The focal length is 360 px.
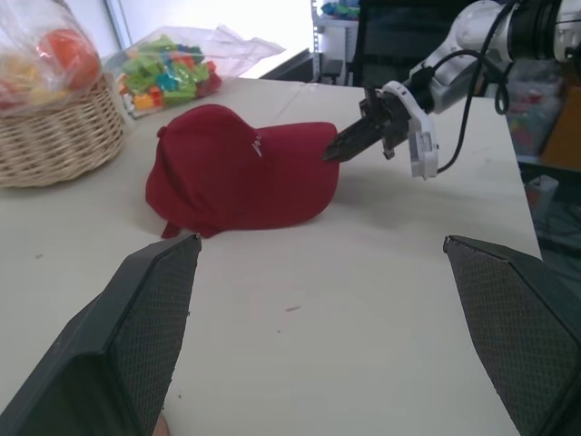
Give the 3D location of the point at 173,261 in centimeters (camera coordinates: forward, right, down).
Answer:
(8.1, -2.6, 0.9)

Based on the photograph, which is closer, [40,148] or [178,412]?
[178,412]

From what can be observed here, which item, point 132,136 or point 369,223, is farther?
point 132,136

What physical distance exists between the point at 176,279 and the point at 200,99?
0.667 metres

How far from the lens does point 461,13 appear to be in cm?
38.1

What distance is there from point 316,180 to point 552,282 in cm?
35.1

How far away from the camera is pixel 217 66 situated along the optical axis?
72.5cm

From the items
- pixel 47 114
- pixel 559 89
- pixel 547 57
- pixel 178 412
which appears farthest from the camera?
pixel 559 89

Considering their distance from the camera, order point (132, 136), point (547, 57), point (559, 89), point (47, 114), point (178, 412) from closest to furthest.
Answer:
point (178, 412)
point (547, 57)
point (47, 114)
point (132, 136)
point (559, 89)

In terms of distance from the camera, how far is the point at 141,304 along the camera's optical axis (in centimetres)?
6.5

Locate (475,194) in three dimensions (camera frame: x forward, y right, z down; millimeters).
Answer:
(430, 222, -30)

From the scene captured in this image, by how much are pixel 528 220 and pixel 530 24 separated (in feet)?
0.650

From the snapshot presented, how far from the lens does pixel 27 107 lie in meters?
0.408

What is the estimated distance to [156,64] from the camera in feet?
2.123

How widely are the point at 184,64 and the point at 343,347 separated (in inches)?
23.63

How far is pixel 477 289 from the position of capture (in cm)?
8.4

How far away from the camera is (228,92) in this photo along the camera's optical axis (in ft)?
2.348

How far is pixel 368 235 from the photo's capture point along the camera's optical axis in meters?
0.380

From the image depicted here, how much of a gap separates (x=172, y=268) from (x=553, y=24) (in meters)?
0.399

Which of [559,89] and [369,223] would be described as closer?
[369,223]

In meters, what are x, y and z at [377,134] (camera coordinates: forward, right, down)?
(0.385, 0.093, -0.091)

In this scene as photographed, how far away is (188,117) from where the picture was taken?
1.311 ft

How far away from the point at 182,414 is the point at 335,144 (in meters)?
0.300
